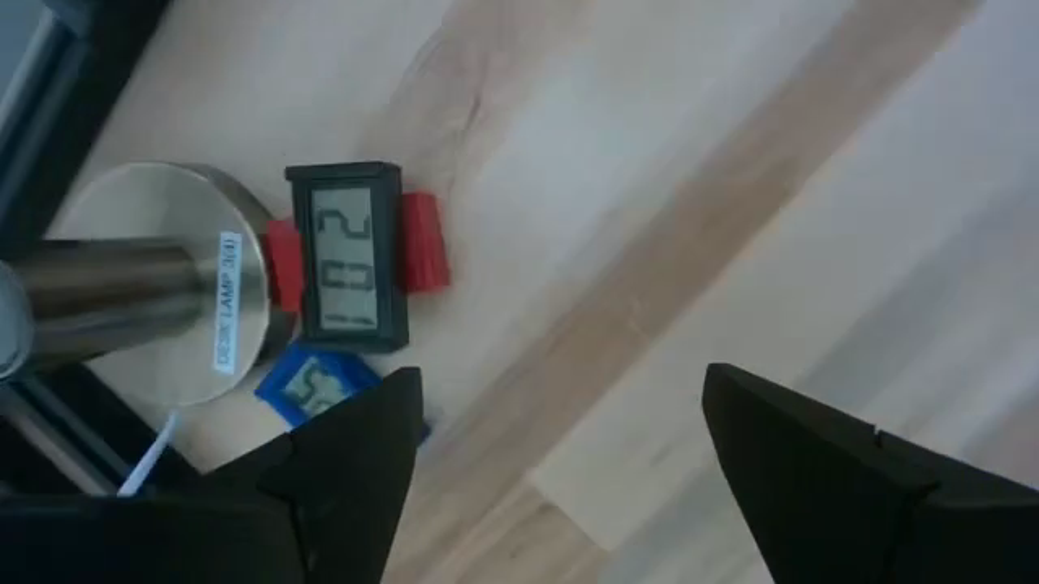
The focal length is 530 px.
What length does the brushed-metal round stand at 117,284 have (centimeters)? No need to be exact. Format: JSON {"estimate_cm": 10}
